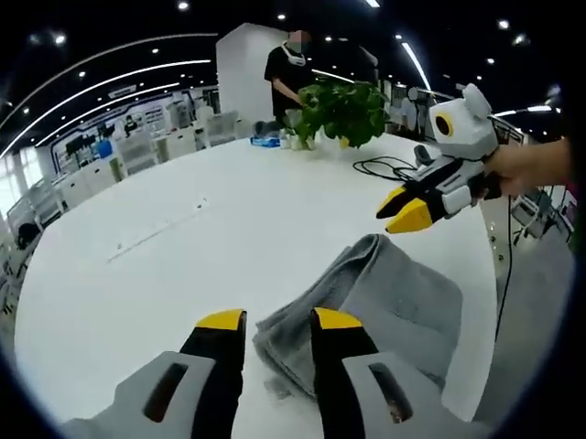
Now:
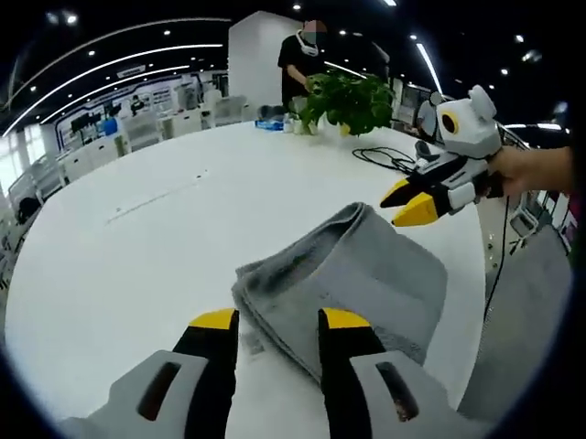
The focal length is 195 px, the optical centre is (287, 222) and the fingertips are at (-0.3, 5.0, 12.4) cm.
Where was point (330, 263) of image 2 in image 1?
[350, 303]
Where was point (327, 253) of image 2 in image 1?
[346, 294]
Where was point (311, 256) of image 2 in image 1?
[330, 298]
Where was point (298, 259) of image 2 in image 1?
[318, 303]
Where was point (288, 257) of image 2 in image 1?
[309, 303]
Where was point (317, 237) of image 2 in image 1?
[334, 277]
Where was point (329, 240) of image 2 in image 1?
[347, 279]
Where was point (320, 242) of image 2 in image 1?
[339, 283]
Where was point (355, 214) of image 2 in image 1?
[372, 248]
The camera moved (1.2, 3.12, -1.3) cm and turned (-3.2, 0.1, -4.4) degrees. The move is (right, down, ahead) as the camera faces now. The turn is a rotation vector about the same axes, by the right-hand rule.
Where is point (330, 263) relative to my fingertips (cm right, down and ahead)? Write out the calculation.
In image 1: (350, 303)
Lens distortion: too large to triangulate
Depth by eye ≈ 18.1 cm
Right of the camera ≈ 4.2 cm
Down from the camera ≈ 4.0 cm
From the fingertips = (right, down, depth) - fingertips = (4.2, 4.0, 18.1) - (-0.3, 5.0, 12.4) = (4.5, -1.0, 5.7) cm
Between the fingers? no
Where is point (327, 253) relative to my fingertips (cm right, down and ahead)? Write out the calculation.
In image 1: (346, 294)
Lens distortion: too large to triangulate
Depth by eye ≈ 19.3 cm
Right of the camera = (x - centre x) * depth / focal length = (327 - 287) * 19.3 / 195 = 4.0 cm
Down from the camera = (y - centre y) * depth / focal length = (253 - 222) * 19.3 / 195 = 3.1 cm
From the fingertips = (right, down, depth) - fingertips = (4.0, 3.1, 19.3) - (-0.3, 5.0, 12.4) = (4.3, -1.9, 6.9) cm
Between the fingers? no
